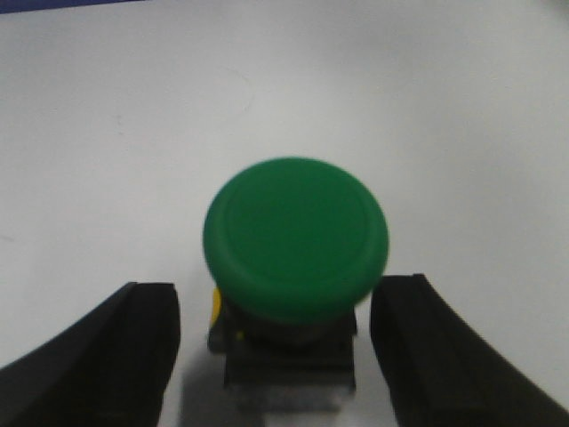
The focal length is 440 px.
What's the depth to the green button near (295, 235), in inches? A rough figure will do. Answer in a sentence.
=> Seen from the camera, the green button near (295, 235) lies at a depth of 4 inches.
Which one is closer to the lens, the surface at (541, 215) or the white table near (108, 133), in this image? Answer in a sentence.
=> Of the surface at (541, 215) and the white table near (108, 133), the camera is closer to the surface at (541, 215).
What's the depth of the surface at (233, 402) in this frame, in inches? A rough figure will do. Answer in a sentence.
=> From where the picture was taken, the surface at (233, 402) is about 6 inches away.
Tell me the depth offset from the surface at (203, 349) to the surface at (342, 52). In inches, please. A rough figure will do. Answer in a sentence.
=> The difference in camera distance, the surface at (342, 52) minus the surface at (203, 349), is 4 inches.
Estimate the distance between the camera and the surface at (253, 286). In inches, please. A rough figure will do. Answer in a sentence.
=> The picture puts the surface at (253, 286) at a depth of 3 inches.
